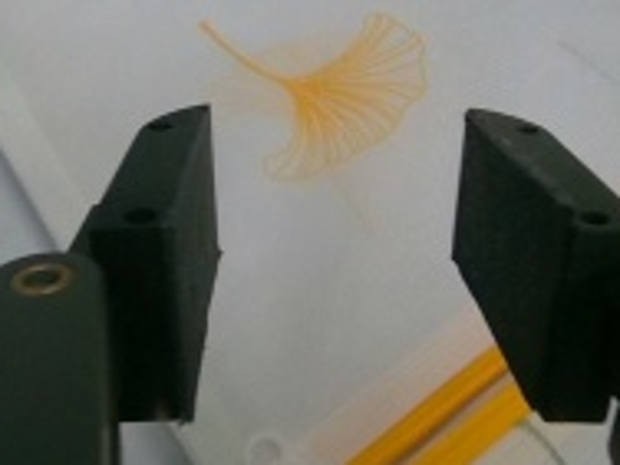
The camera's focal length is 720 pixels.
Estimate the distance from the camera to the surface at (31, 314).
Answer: Roughly 6.9cm from the viewpoint.
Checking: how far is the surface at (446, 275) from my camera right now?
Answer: Approximately 15.7cm.
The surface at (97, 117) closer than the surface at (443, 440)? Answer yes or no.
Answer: No.
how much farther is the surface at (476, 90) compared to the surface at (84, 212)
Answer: The surface at (476, 90) is 3.1cm farther back.
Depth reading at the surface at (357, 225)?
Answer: It's about 16.0cm away.
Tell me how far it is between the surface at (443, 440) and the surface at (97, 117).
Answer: I get 10.4cm.
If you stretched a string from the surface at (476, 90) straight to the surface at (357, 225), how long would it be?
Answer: Approximately 5.3cm.
